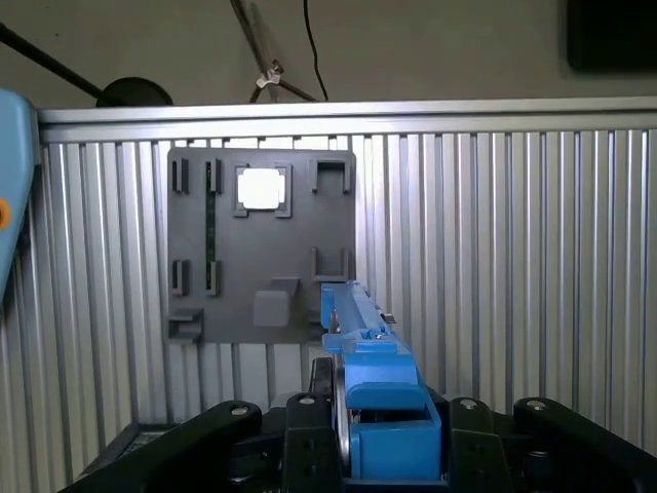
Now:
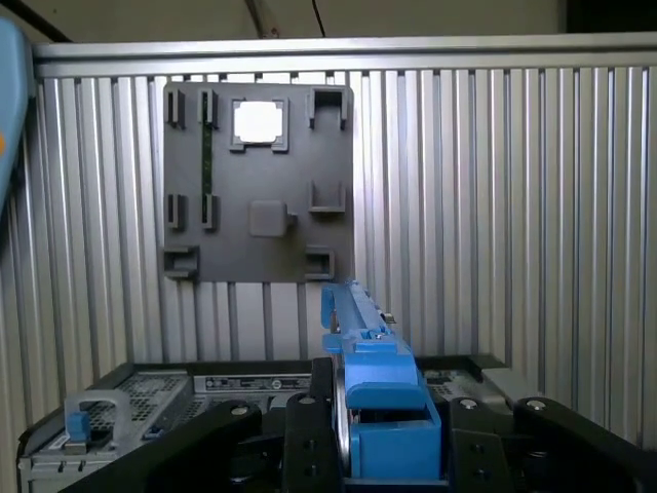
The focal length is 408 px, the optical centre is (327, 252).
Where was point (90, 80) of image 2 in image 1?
[95, 145]
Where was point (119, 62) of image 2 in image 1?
[123, 126]
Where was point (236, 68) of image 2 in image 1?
[239, 132]
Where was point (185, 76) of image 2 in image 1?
[188, 140]
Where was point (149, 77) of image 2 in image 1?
[153, 141]
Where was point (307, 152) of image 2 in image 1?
[310, 218]
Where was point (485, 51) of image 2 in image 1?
[486, 115]
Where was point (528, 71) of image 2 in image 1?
[529, 134]
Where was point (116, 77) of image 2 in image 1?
[120, 142]
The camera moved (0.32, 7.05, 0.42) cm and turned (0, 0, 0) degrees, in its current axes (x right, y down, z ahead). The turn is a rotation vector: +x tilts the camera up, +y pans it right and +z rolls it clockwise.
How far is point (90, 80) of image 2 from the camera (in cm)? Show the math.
Same point in image 1: (95, 145)
Lens distortion: small
Without the rotation = (95, 145) rotated by (0, 0, 0) degrees = (95, 145)
Parallax in y = 145 - 80 = 65 px
Pixels from centre = 145 - 252 = -107 px
Depth = (focal length * move down - pixels from centre * move ahead) / parallax = (408 * 7.05 - (-107) * 0.42) / 65 = (2876.4 - (-44.94)) / 65 = 2921.34 / 65 = 44.9 cm
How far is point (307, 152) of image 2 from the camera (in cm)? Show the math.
Same point in image 1: (310, 218)
Lens distortion: small
Without the rotation = (310, 218) rotated by (0, 0, 0) degrees = (310, 218)
Parallax in y = 218 - 152 = 66 px
Pixels from centre = 218 - 252 = -34 px
Depth = (focal length * move down - pixels from centre * move ahead) / parallax = (408 * 7.05 - (-34) * 0.42) / 66 = (2876.4 - (-14.28)) / 66 = 2890.68 / 66 = 43.8 cm
